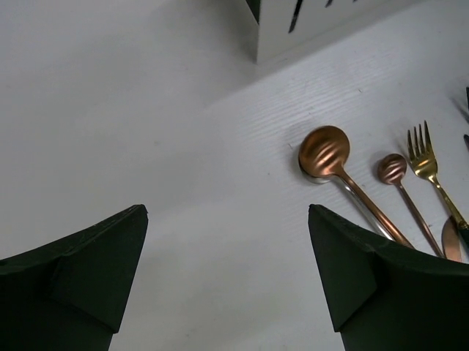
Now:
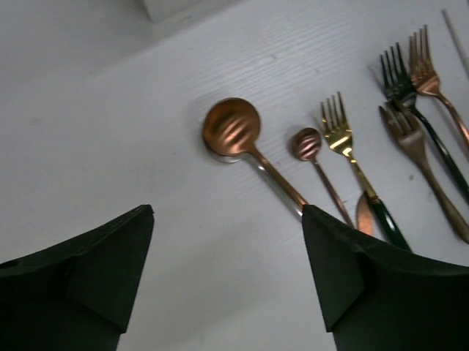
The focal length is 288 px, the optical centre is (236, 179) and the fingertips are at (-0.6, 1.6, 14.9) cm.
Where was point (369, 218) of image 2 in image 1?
[456, 243]
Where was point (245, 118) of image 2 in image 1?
[337, 144]
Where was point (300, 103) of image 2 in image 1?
[385, 131]
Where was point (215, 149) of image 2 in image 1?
[308, 171]
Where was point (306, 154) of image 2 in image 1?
[391, 178]
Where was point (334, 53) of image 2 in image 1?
[417, 86]
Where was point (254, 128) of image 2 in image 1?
[344, 153]
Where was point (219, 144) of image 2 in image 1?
[312, 166]
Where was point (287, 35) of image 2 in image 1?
[373, 72]
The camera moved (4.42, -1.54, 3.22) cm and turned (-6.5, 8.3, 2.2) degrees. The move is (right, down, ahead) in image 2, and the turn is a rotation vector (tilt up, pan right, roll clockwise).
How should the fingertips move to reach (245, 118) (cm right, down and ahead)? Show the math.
Same point in image 1: (337, 144)
Lens distortion: small
Without the rotation = (337, 144) rotated by (6.5, -8.3, -2.2) degrees = (292, 109)
Shift in x = 292 - 245 = 47 px
Pixels from centre = 292 - 236 = 56 px
Depth = (focal length * move right - pixels from centre * move ahead) / shift = (288 * 4.42 - 56 * 3.22) / 47 = (1272.96 - 180.32) / 47 = 1092.64 / 47 = 23.2 cm
Right of the camera = (x - centre x) * depth / focal length = (245 - 236) * 23.2 / 288 = 0.7 cm
Down from the camera = (y - centre y) * depth / focal length = (118 - 179) * 23.2 / 288 = -4.9 cm
From the fingertips = (right, down, depth) - fingertips = (0.7, -4.9, 23.2) - (-0.6, 1.6, 14.9) = (1.3, -6.5, 8.3) cm
Between the fingers? no
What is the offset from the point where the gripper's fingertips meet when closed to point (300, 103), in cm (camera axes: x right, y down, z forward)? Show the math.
Same point in image 1: (385, 131)
Lens distortion: small
Without the rotation = (385, 131) rotated by (6.5, -8.3, -2.2) degrees = (336, 96)
Shift in x = 336 - 300 = 36 px
Pixels from centre = 336 - 236 = 100 px
Depth = (focal length * move right - pixels from centre * move ahead) / shift = (288 * 4.42 - 100 * 3.22) / 36 = (1272.96 - 322) / 36 = 950.96 / 36 = 26.4 cm
Right of the camera = (x - centre x) * depth / focal length = (300 - 236) * 26.4 / 288 = 5.9 cm
Down from the camera = (y - centre y) * depth / focal length = (103 - 179) * 26.4 / 288 = -7.0 cm
From the fingertips = (right, down, depth) - fingertips = (5.9, -7.0, 26.4) - (-0.6, 1.6, 14.9) = (6.5, -8.6, 11.5) cm
Between the fingers? no
